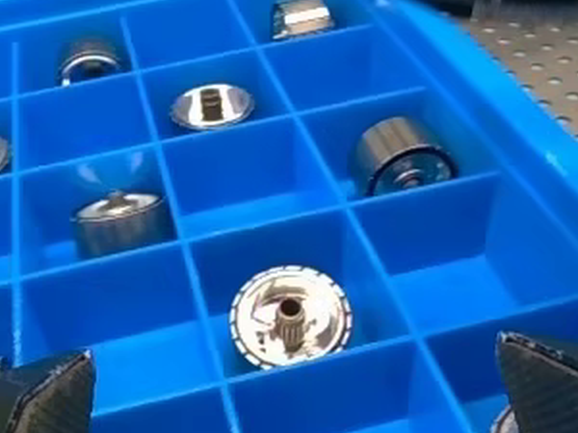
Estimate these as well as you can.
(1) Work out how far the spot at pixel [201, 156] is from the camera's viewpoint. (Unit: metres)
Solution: Roughly 0.28 metres from the viewpoint.
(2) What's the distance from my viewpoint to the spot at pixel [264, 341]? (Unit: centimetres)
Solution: The camera is 22 centimetres from the spot at pixel [264, 341].
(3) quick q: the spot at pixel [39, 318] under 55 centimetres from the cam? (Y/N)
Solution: Y.
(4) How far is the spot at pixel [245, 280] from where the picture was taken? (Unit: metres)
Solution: Its depth is about 0.24 metres.
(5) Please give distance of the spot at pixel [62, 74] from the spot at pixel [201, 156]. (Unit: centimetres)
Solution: About 9 centimetres, straight-line.
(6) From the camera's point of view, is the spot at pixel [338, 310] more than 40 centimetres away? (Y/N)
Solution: N.
